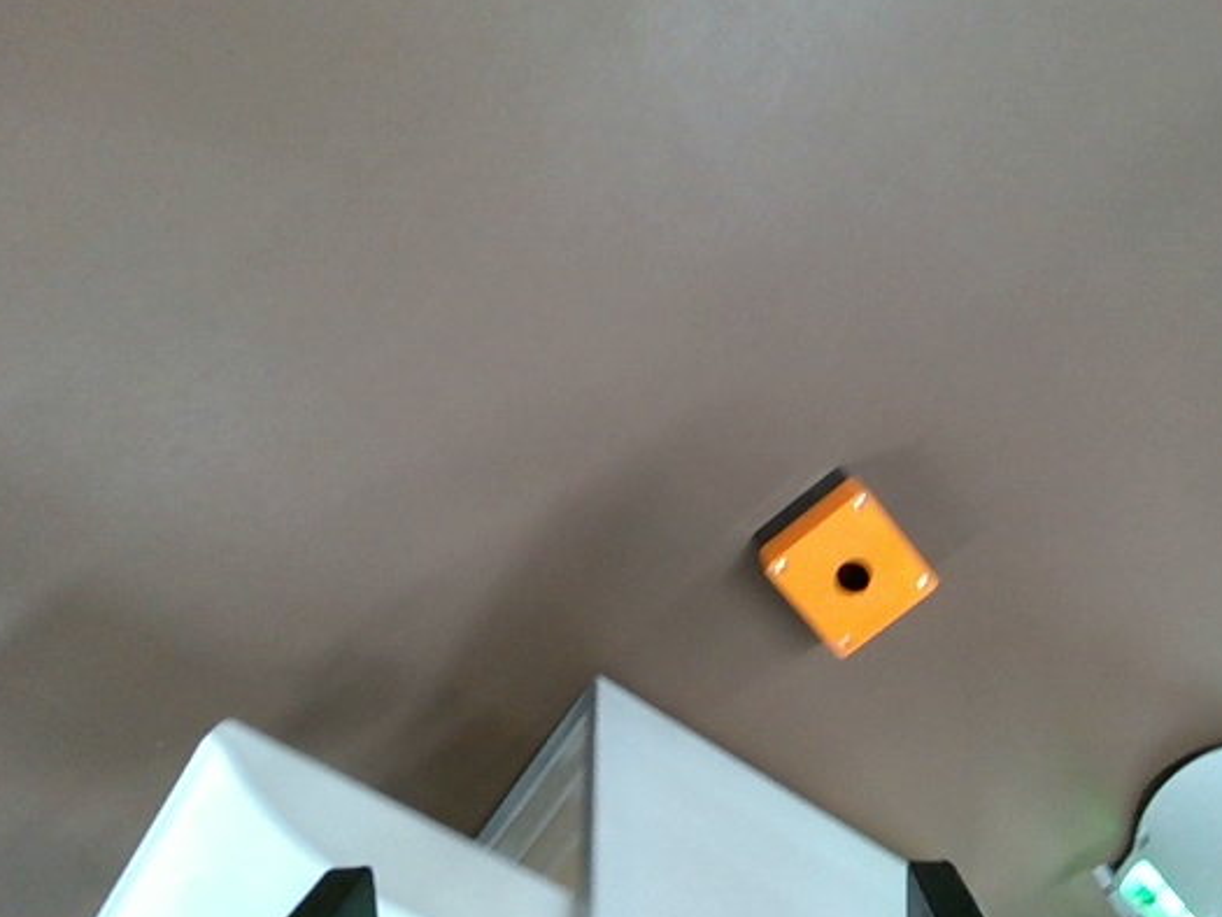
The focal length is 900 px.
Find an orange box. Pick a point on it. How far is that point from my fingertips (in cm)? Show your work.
Where the fingertips would meet: pixel (642, 880), depth ≈ 16.4 cm
Orange box: pixel (848, 571), depth ≈ 53.1 cm
Ahead = object depth - fingertip depth = 53.1 - 16.4 = 36.7 cm
Right of the fingertips ≈ 9.7 cm
Down from the fingertips ≈ -4.9 cm
Total distance = √(ahead² + right² + down²) = √(36.7² + 9.7² + (-4.9)²) = 38.3 cm
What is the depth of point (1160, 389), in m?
0.562
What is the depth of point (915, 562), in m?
0.524
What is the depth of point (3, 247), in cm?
49.0
